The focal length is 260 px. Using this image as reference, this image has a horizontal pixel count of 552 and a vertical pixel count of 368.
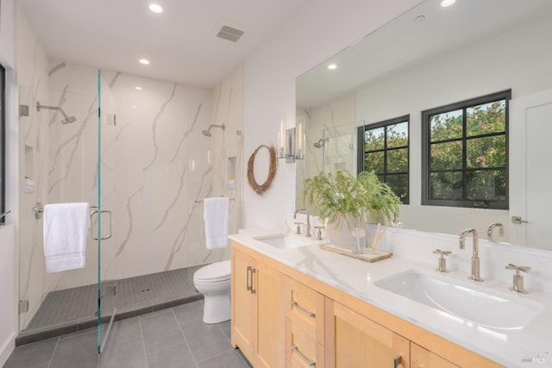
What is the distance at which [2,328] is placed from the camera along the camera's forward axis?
1774mm

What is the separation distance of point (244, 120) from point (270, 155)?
75 centimetres

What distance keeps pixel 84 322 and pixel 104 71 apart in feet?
9.09

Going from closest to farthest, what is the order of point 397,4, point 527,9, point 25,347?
1. point 527,9
2. point 397,4
3. point 25,347

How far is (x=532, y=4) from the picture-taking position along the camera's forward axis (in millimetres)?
973

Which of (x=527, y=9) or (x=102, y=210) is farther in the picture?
(x=102, y=210)

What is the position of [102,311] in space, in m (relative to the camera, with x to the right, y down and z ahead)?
(-1.57, 1.16, 2.33)

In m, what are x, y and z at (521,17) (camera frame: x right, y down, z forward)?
(0.95, -0.65, 1.00)

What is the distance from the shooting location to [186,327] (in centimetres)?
224

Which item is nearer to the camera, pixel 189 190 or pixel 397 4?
pixel 397 4

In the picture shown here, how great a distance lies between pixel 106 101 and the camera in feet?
8.63

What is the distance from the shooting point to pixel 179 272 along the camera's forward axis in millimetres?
3174

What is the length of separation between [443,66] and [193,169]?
2.33 metres

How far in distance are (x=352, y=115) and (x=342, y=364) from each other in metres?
1.39

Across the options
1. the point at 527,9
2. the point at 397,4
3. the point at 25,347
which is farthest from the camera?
the point at 25,347

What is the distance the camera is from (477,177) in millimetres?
1121

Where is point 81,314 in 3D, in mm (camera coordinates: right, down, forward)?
(-1749, 1171, 2312)

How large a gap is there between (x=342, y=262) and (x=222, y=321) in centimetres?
155

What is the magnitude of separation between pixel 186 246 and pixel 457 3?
9.56 ft

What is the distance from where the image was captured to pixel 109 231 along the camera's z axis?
2621 millimetres

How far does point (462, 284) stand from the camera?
3.30 ft

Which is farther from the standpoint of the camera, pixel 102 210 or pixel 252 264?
pixel 102 210

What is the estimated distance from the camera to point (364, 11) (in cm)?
161
